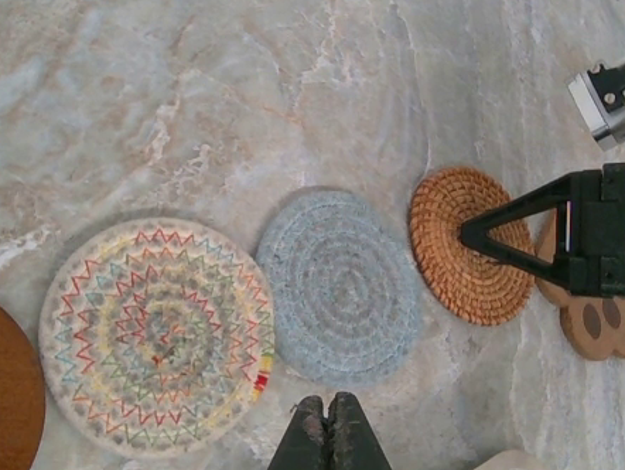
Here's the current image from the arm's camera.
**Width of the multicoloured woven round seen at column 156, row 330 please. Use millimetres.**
101 mm

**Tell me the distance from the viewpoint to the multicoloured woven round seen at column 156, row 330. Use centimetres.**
24.8 cm

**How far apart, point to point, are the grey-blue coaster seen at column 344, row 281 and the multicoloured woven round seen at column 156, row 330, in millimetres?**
105 mm

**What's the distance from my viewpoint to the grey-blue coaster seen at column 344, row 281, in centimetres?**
30.4 cm

